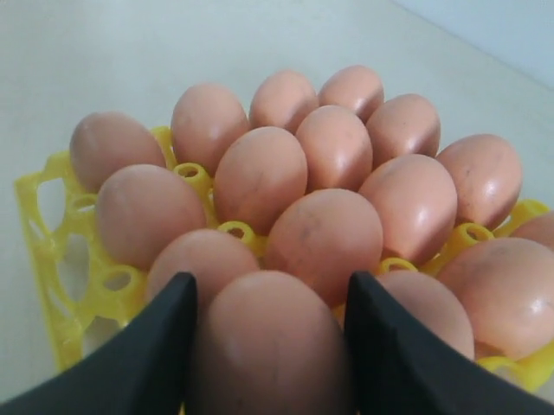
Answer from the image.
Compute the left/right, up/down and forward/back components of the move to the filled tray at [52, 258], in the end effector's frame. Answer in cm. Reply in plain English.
Move the gripper 9.9 cm left, 2.4 cm down and 7.0 cm forward.
